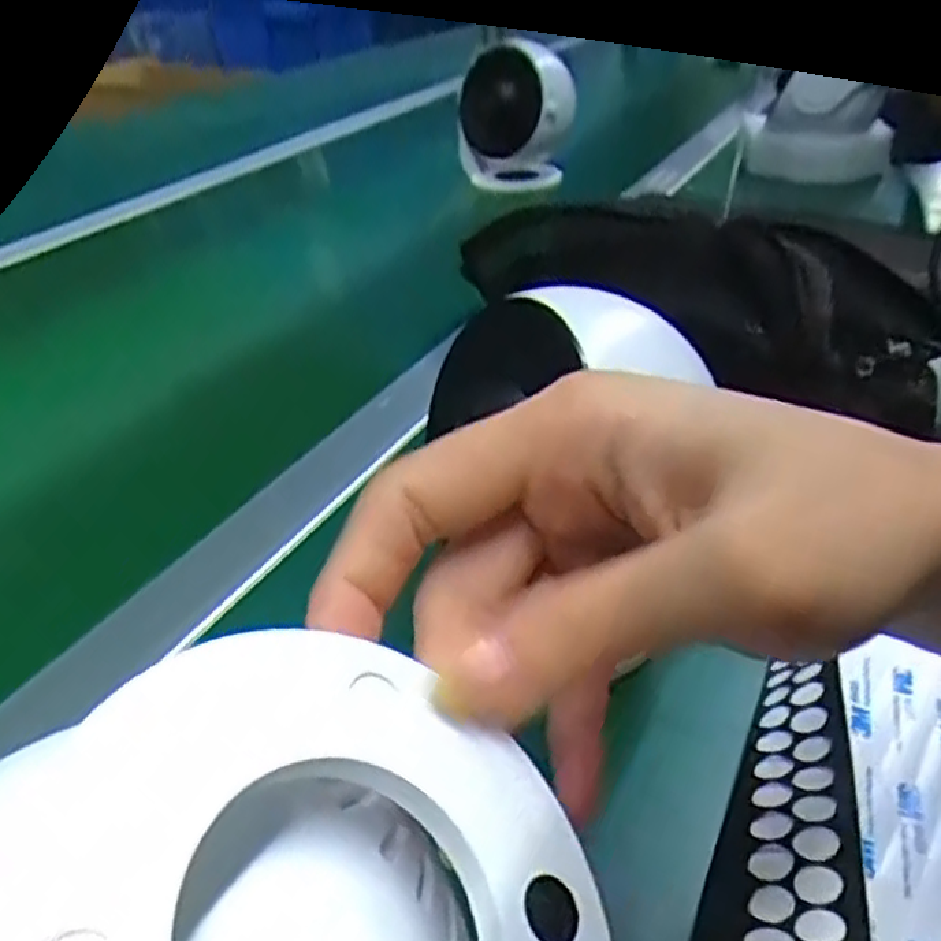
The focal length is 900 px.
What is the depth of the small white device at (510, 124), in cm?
79.0
